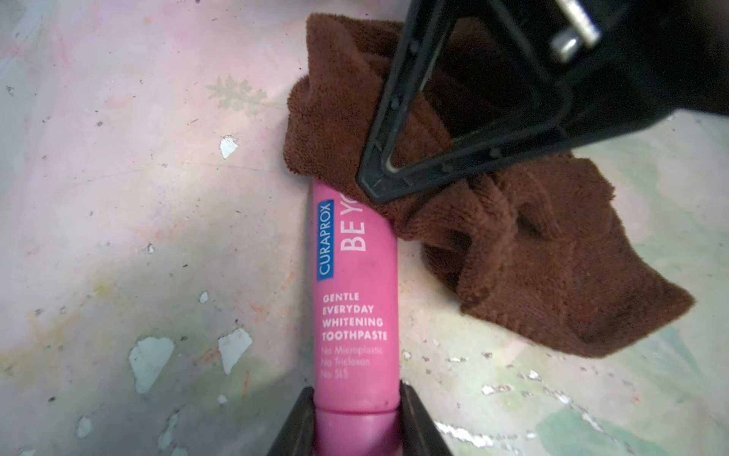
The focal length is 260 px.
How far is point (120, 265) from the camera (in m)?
0.116
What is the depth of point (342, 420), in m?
0.077
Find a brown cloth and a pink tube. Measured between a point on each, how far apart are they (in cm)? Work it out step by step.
Brown cloth: pixel (588, 277), depth ~ 10.8 cm
Pink tube: pixel (355, 254), depth ~ 9.1 cm
Offset across the image ~ 9.9 cm
Depth offset = 10.8 - 9.1 = 1.7 cm
Distance = sqrt(offset across the image**2 + depth offset**2) = sqrt(9.9**2 + 1.7**2) = 10.0 cm
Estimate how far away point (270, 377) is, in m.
0.102
